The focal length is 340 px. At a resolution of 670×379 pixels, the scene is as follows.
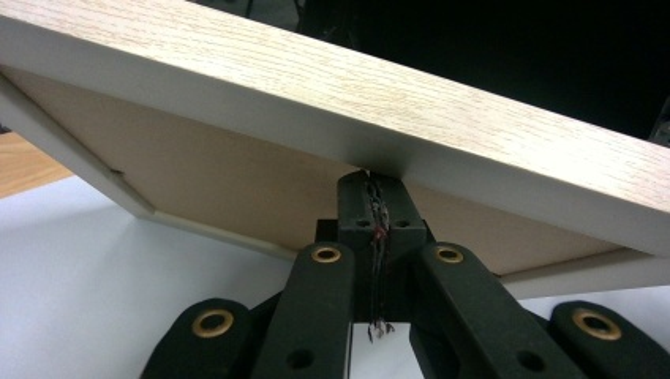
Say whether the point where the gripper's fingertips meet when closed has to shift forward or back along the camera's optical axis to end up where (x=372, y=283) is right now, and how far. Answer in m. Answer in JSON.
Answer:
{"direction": "back", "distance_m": 0.029}

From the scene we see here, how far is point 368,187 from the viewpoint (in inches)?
3.74

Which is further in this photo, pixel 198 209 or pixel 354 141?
pixel 198 209

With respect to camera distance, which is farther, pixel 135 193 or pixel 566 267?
pixel 135 193

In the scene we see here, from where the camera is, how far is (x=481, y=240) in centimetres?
16.4

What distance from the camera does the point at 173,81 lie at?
79 millimetres

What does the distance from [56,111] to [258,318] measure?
12.5cm

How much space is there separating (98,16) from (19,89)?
0.065 meters

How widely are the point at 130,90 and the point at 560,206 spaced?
0.123 metres

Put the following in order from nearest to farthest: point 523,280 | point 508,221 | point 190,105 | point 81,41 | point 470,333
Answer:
point 470,333, point 81,41, point 190,105, point 508,221, point 523,280

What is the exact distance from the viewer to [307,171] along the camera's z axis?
0.127 metres

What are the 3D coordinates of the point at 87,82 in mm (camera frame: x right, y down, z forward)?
(-62, -27, 86)

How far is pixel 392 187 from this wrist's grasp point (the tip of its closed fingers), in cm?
2.2

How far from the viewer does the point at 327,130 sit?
82 mm

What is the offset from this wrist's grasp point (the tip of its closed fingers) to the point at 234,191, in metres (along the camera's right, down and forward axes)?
(-0.062, -0.005, 0.066)

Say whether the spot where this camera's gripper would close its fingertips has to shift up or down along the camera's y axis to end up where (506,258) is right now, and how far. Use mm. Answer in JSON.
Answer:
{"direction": "down", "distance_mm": 29}

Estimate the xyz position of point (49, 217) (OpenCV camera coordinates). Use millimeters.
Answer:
(-200, 20, 239)

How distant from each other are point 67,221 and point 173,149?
15.9cm

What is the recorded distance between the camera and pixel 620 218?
0.099 meters

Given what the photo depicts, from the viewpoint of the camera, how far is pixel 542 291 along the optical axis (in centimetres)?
18.8

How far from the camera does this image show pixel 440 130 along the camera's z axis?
0.080 meters

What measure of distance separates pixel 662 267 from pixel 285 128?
0.482 feet

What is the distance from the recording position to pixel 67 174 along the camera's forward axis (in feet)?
0.946

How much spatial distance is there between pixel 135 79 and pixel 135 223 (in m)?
0.202

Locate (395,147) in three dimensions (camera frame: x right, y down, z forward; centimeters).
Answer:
(1.5, -1.0, 8.3)

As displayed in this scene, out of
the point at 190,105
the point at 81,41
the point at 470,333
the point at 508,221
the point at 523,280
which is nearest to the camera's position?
the point at 470,333

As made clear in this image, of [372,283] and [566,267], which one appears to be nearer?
[372,283]
